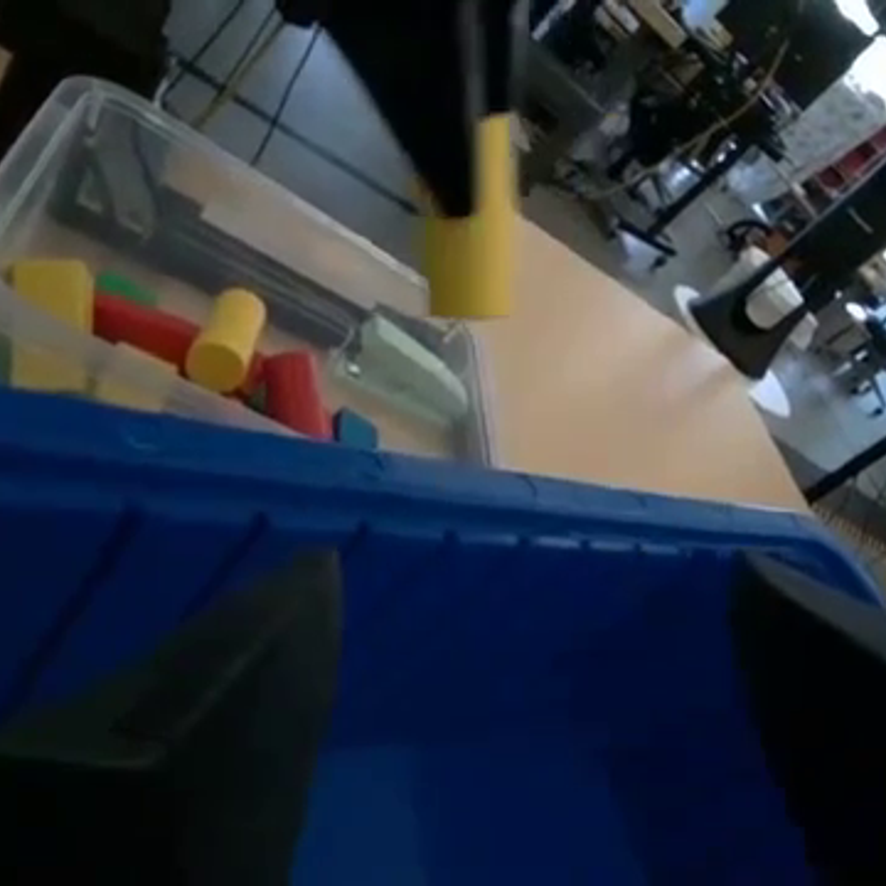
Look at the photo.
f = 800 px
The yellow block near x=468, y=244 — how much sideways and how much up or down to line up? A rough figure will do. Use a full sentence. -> Before approaching the yellow block near x=468, y=244, the arm must first move 1 centimetre to the left and 3 centimetres up.
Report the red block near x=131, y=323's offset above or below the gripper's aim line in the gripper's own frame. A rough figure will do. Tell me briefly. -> The gripper should go 3 centimetres down.
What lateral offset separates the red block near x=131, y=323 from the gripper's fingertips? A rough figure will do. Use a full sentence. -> The arm's lateral step to align the jaws with the red block near x=131, y=323 is 18 centimetres to the left.
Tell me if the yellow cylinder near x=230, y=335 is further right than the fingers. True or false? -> false
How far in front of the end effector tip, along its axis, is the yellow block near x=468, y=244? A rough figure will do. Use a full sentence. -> To be level with the yellow block near x=468, y=244, the gripper must still advance 16 centimetres.
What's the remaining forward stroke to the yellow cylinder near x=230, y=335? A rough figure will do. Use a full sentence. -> Moving straight along its axis, the tool tip reaches the level of the yellow cylinder near x=230, y=335 after 31 centimetres.
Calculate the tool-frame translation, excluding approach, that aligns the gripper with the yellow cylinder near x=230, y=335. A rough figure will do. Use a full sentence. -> It's 13 centimetres to the left and 4 centimetres down in the gripper's frame.
